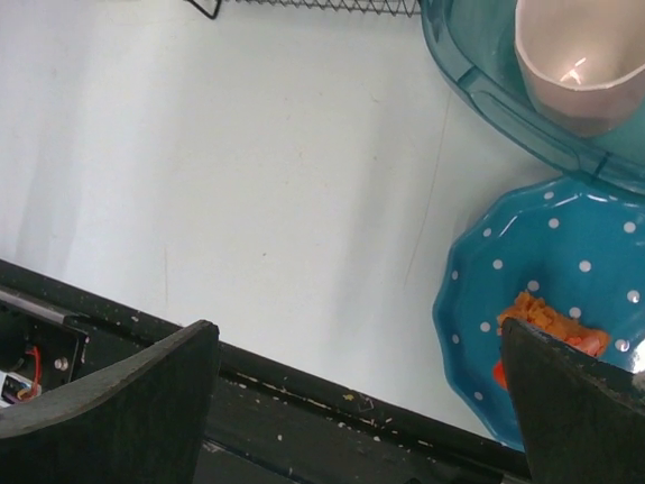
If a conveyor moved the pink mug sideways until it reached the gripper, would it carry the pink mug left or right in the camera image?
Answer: left
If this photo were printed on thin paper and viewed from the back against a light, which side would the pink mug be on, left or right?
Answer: left
